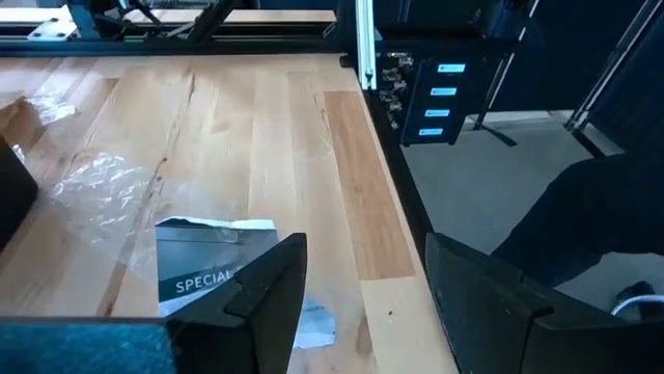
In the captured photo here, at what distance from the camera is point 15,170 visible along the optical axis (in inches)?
10.83

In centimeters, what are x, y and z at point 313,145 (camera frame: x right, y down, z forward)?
(-2.2, -4.7, 36.5)

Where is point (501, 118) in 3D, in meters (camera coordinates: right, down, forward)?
(0.890, -0.376, 1.774)

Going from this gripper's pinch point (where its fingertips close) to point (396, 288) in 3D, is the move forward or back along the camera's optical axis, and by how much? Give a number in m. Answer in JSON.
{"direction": "forward", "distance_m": 0.146}

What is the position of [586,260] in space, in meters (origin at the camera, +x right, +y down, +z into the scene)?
(0.485, 0.135, 0.638)

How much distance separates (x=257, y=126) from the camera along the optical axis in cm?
38.3

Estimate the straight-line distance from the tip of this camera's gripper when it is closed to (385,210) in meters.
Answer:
0.20

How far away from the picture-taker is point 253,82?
446 millimetres

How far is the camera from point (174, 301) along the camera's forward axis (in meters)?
0.24

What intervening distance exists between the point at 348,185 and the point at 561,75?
1835 mm

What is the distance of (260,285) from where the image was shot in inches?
2.74

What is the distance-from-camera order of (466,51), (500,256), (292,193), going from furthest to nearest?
1. (500,256)
2. (466,51)
3. (292,193)

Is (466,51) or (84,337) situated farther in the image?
(466,51)

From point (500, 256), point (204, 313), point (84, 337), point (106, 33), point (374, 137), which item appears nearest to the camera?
point (84, 337)

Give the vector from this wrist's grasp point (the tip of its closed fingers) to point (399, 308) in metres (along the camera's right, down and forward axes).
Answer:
(0.038, 0.067, 0.135)

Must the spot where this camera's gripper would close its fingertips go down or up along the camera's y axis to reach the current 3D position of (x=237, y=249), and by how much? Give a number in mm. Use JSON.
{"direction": "down", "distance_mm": 29}

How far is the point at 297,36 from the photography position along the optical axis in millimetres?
517

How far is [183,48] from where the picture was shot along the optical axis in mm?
482

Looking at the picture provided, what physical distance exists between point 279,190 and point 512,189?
1.38 meters

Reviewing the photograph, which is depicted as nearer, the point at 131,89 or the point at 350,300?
the point at 350,300

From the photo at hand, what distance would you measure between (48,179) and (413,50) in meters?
0.50

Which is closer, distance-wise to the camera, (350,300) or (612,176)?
(350,300)

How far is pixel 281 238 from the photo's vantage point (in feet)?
0.92

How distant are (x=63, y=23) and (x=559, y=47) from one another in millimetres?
1848

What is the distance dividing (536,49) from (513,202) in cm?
74.9

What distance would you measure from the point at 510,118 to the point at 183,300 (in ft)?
6.26

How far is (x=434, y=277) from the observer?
97mm
